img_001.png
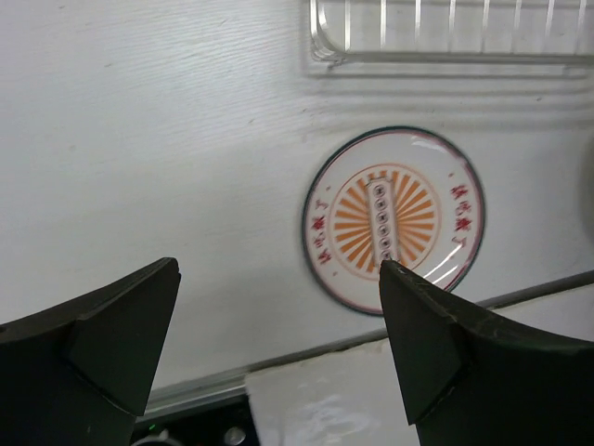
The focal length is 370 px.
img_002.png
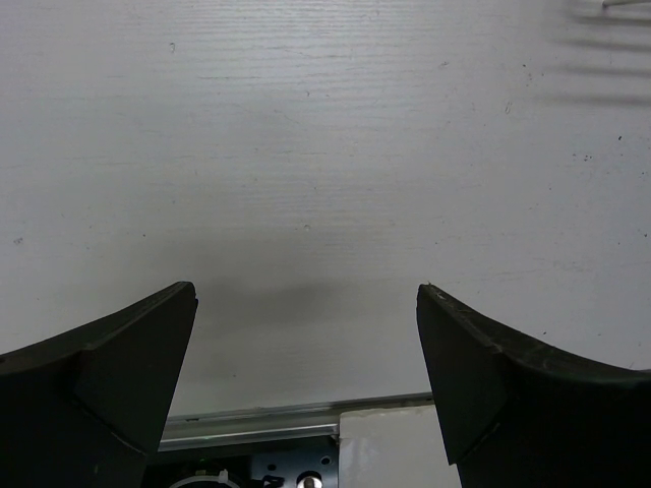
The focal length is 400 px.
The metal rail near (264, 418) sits 291 millimeters from the camera.
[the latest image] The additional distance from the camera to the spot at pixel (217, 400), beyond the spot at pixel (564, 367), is 210 millimeters.
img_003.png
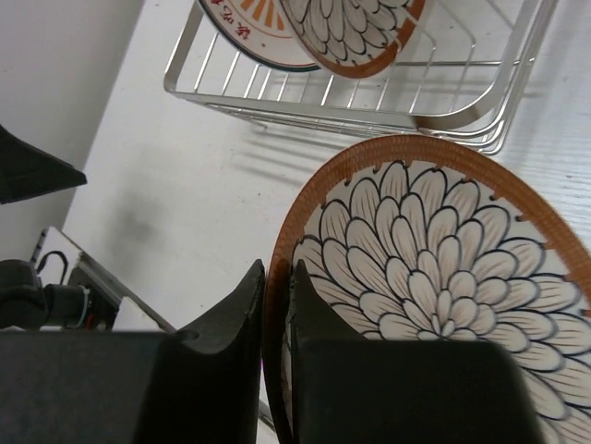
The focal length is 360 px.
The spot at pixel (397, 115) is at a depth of 196 millimeters.
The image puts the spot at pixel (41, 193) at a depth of 396 millimeters.
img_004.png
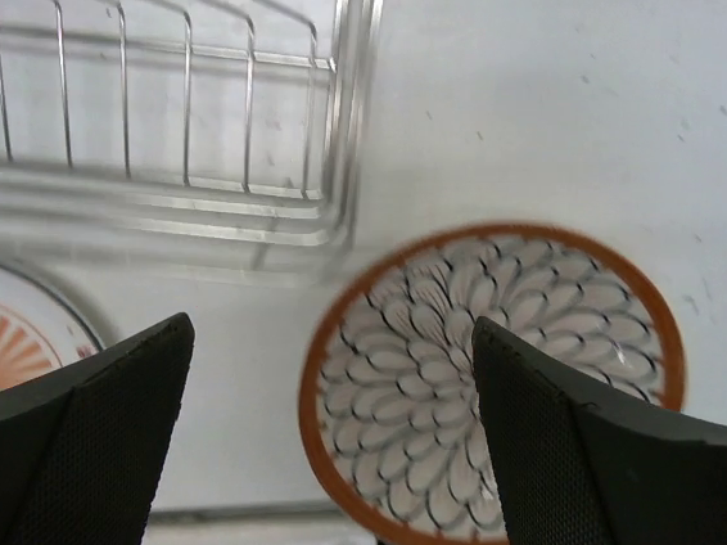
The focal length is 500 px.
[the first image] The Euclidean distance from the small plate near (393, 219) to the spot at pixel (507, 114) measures 151 millimeters.
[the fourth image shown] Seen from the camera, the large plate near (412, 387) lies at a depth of 293 millimeters.
